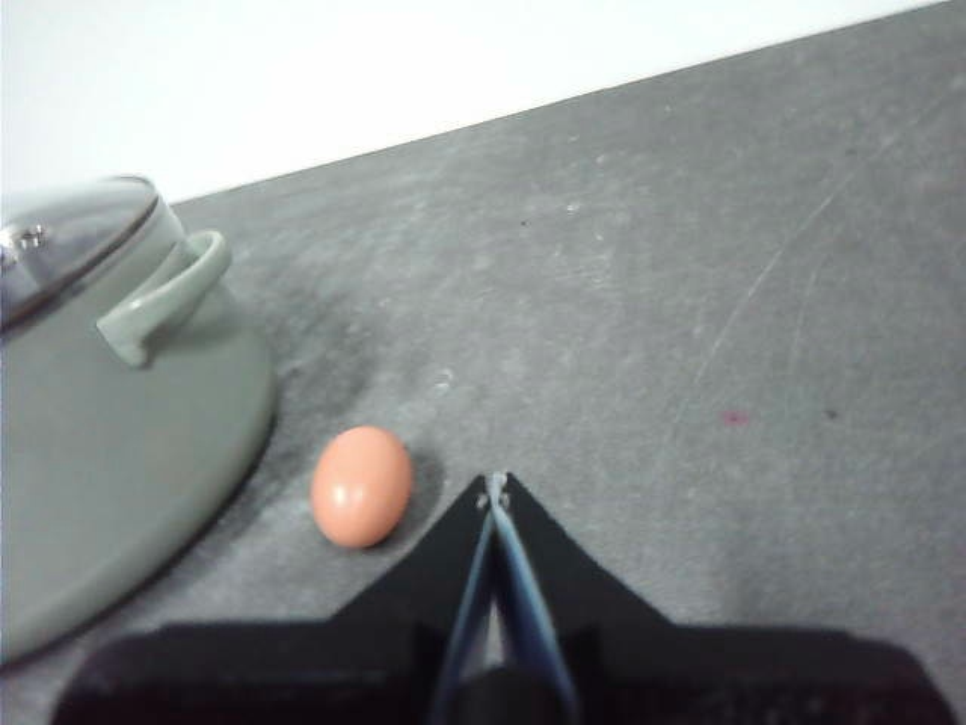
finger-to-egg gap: 16.3 cm
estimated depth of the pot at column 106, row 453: 27.9 cm
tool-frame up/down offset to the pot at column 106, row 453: 6.4 cm down
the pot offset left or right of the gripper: 15.8 cm to the left
